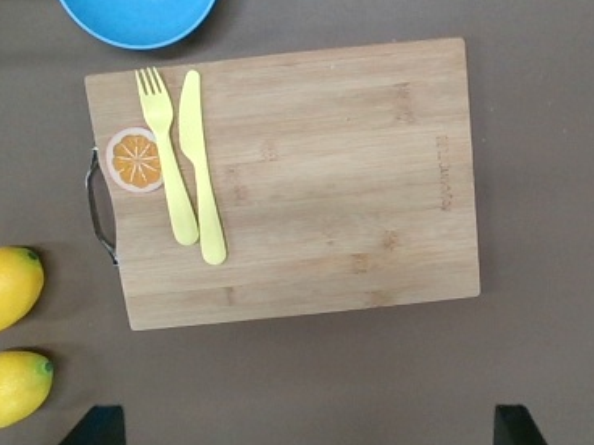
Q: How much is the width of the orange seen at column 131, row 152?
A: 0.045 meters.
